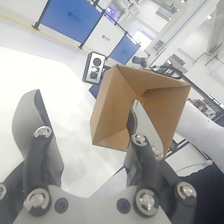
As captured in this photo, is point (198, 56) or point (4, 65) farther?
point (198, 56)

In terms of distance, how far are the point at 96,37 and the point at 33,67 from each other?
13.148 ft

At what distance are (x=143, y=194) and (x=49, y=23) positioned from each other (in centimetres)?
381.8

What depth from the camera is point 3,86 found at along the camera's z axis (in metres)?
0.374

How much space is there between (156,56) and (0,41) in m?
5.369

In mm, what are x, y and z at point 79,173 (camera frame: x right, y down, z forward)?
(-79, 152, 360)

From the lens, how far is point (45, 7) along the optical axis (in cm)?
270.6

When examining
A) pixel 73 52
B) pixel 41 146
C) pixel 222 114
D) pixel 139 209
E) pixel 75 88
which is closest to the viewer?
pixel 139 209

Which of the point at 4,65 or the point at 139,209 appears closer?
the point at 139,209

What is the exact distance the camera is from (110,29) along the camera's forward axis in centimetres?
412.5

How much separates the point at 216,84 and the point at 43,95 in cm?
806.0

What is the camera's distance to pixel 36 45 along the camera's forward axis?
2434 millimetres

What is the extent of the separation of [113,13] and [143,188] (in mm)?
6971

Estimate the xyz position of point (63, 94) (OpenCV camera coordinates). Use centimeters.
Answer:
(-19.3, -7.0, 56.4)

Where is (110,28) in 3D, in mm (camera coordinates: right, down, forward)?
(-21, -2417, 4092)

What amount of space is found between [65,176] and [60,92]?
33.9cm

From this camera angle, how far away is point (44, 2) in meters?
2.636

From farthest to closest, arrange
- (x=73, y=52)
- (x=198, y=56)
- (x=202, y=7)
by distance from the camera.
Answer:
(x=198, y=56) → (x=202, y=7) → (x=73, y=52)

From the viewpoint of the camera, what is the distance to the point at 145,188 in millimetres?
70

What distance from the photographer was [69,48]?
344.8 cm

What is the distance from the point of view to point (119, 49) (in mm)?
5036

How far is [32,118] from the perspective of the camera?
0.306 feet

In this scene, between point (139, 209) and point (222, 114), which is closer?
point (139, 209)
